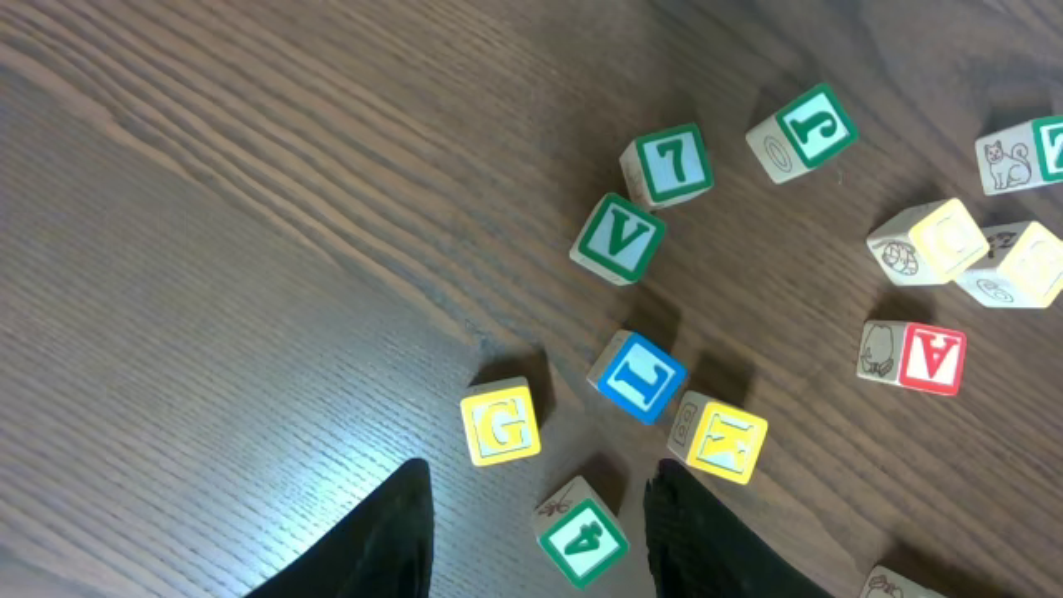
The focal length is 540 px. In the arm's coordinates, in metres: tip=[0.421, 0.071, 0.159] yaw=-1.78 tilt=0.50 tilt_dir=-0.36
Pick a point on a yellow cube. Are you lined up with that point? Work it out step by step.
Yellow cube: at (495, 404)
Going straight down, the gripper lands at: (507, 389)
Gap right in the picture ≈ -0.005 m
Gap up in the picture ≈ -0.006 m
Picture right, in the arm's axes = (cos(yaw), sin(yaw)) = (cos(-1.78), sin(-1.78)) = (-0.208, -0.978)
Picture up, in the arm's axes = (-sin(yaw), cos(yaw)) = (0.978, -0.208)
Move = gap right × picture right + gap up × picture up = -0.005 × (-0.208, -0.978) + (-0.006) × (0.978, -0.208) = (-0.005, 0.006) m
New position = tip + move = (0.421, 0.071) + (-0.005, 0.006) = (0.416, 0.077) m
Length of the move = √((-0.005)² + 0.006²) = 0.008 m
Lined up (within 0.02 m)? 0.008 < 0.02, so yes
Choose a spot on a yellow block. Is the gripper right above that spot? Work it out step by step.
Yellow block: at (733, 431)
Going straight down, the gripper lands at: (507, 389)
Gap right in the picture ≈ 0.099 m
Gap up in the picture ≈ -0.019 m
Picture right, in the arm's axes = (cos(yaw), sin(yaw)) = (cos(-1.78), sin(-1.78)) = (-0.208, -0.978)
Picture up, in the arm's axes = (-sin(yaw), cos(yaw)) = (0.978, -0.208)
Move = gap right × picture right + gap up × picture up = 0.099 × (-0.208, -0.978) + (-0.019) × (0.978, -0.208) = (-0.039, -0.093) m
New position = tip + move = (0.421, 0.071) + (-0.039, -0.093) = (0.382, -0.022) m
Length of the move = √((-0.039)² + (-0.093)²) = 0.101 m
Lined up (within 0.02 m)? 0.101 ≥ 0.02, so no
